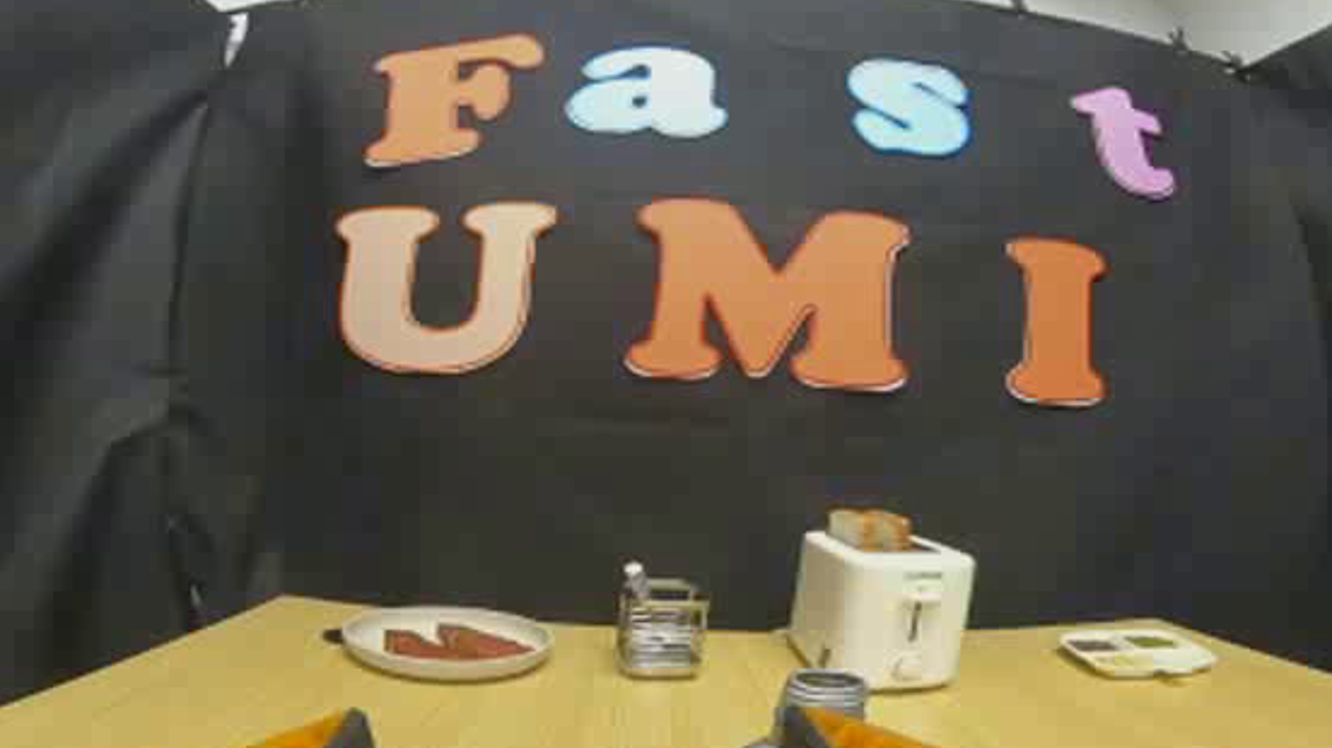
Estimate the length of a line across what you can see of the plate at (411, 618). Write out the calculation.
Real size ≈ 20.5 cm
Edge pixels: (341, 644), (551, 644)
Size in the image = 551 − 341 = 210 px
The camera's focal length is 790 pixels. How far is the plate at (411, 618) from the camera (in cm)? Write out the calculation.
Depth = focal length × real size ÷ size in the image = 790 × 20.5 ÷ 210 = 77.1 cm
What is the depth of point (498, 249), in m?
0.92
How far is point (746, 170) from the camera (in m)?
0.88
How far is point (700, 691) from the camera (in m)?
0.63
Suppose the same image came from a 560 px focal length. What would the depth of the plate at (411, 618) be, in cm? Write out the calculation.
Depth = focal length × real size ÷ size in the image = 560 × 20.5 ÷ 210 = 54.7 cm
